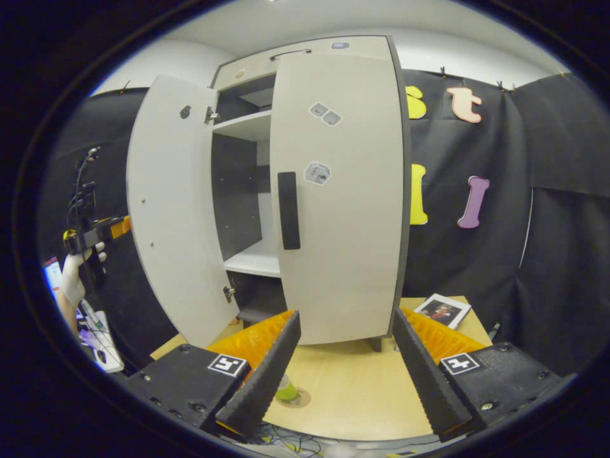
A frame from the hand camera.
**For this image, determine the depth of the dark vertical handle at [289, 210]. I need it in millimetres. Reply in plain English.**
It's 347 mm away.

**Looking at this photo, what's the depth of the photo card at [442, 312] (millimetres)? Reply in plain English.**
The camera is 527 mm from the photo card at [442, 312].

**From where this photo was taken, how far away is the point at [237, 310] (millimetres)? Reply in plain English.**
Close to 621 mm.

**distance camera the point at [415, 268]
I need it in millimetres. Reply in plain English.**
870 mm.

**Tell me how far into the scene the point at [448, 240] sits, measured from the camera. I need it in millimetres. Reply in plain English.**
I'd estimate 779 mm.

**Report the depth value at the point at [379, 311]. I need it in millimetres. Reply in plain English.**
Estimated at 431 mm.

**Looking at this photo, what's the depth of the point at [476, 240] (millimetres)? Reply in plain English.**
Its depth is about 724 mm.

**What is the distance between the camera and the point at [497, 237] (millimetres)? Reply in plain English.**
About 669 mm.

